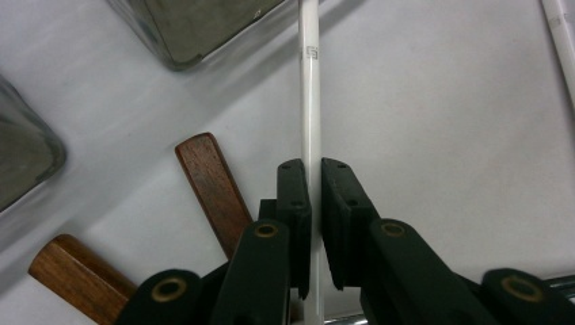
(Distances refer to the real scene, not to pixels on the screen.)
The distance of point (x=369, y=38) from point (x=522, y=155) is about 0.095 m.
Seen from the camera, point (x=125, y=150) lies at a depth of 0.120 m.
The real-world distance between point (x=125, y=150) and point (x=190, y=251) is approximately 0.049 m.
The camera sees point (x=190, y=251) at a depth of 0.116 m.
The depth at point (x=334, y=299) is 0.110 m.
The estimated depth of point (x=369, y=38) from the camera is 0.144 m.
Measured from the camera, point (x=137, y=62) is 0.127 m away.
